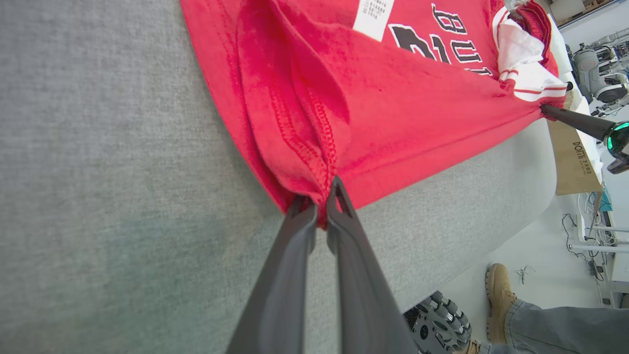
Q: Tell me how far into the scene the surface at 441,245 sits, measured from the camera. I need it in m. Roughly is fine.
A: roughly 0.20 m
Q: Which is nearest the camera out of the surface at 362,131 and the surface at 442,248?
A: the surface at 362,131
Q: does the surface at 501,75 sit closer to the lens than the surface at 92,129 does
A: no
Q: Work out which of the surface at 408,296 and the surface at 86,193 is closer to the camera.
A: the surface at 86,193
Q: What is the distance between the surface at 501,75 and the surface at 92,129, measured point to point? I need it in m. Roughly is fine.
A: roughly 0.37 m
